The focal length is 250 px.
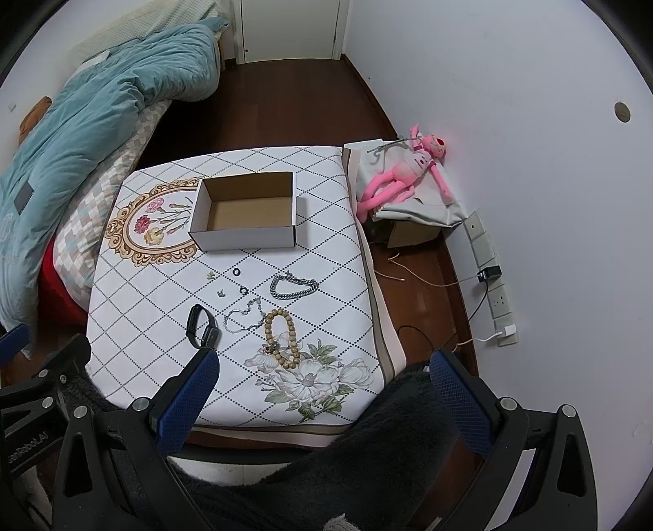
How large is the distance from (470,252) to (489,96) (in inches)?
21.03

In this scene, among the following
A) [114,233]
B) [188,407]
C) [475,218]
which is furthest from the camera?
[475,218]

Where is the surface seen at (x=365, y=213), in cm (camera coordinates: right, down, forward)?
(13.4, -20.8, 78.7)

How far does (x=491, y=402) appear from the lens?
0.063 meters

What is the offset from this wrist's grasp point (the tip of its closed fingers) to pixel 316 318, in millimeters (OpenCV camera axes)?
(-13, 29, 276)

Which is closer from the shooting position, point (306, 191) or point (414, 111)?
point (306, 191)

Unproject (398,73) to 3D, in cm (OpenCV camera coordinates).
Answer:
(37.9, -104.8, 93.2)

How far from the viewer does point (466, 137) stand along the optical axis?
2.127 feet

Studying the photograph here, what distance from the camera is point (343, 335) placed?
0.397m

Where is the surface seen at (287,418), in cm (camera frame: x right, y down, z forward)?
(-5.7, 21.6, 34.5)

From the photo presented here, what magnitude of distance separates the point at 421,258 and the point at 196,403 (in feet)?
3.258

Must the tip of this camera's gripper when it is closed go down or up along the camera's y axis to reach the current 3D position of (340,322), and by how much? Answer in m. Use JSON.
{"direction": "down", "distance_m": 0.036}

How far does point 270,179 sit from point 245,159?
15.1 centimetres

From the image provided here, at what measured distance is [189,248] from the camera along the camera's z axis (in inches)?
16.82

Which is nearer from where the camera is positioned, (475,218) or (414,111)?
(475,218)

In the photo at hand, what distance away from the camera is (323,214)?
47.6 centimetres

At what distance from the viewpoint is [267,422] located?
0.342 meters

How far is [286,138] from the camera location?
1.162 meters

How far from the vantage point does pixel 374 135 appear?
123.5 centimetres

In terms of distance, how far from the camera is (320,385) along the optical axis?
366 millimetres

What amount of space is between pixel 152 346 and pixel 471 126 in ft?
3.363

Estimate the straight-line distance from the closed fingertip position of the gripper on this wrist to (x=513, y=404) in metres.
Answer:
0.094

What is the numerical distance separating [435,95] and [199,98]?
113.7cm

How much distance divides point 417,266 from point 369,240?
22.7 cm

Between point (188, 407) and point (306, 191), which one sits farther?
point (306, 191)

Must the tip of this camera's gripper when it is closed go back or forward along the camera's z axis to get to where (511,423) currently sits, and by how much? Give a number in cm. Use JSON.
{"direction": "back", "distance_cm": 7.9}

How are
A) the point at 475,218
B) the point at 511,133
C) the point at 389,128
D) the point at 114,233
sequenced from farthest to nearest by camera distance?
the point at 389,128
the point at 475,218
the point at 511,133
the point at 114,233
